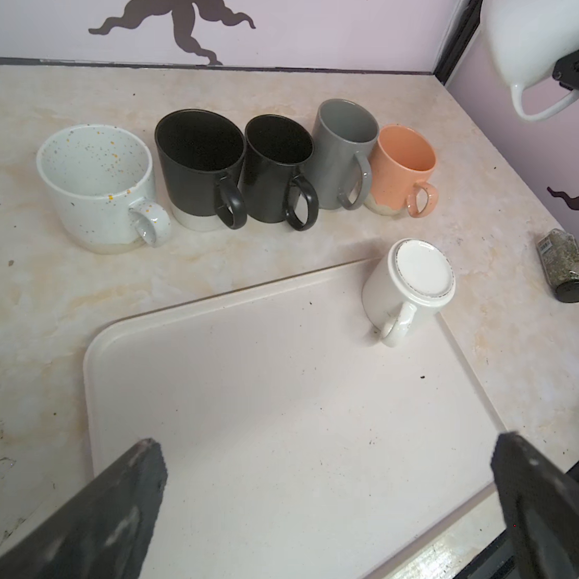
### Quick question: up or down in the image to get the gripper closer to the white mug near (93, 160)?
up

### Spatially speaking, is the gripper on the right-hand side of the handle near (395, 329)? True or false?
false

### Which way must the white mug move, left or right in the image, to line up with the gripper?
right

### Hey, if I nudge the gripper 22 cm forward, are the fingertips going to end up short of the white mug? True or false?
true

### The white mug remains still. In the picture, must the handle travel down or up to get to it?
up

